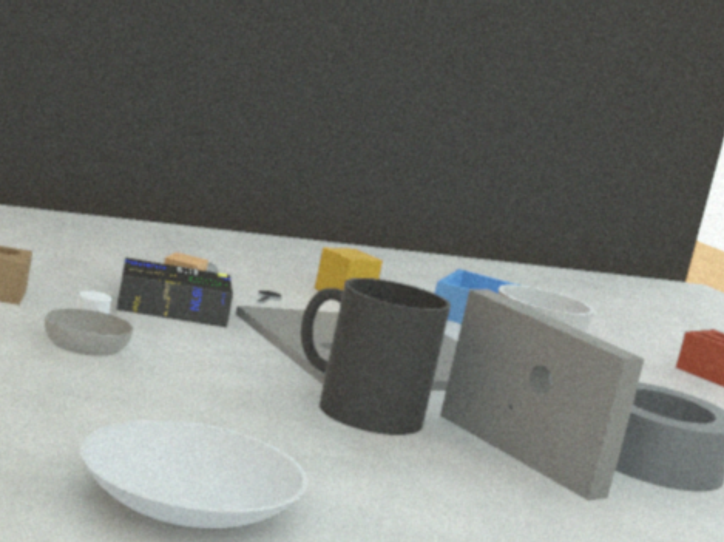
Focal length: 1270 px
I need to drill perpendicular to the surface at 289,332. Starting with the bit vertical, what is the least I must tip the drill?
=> about 0°
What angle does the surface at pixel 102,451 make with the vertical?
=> about 43°
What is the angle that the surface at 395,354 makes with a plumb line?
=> about 0°
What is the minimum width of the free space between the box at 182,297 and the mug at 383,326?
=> about 13.7 centimetres
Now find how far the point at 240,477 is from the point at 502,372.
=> about 25.7 centimetres
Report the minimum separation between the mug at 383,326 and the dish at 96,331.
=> about 13.0 centimetres
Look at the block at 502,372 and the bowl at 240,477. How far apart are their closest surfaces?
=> about 22.6 centimetres
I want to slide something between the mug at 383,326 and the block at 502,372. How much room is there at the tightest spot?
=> about 2.3 centimetres
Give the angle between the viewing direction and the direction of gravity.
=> about 78°
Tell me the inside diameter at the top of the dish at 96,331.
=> about 6.6 centimetres
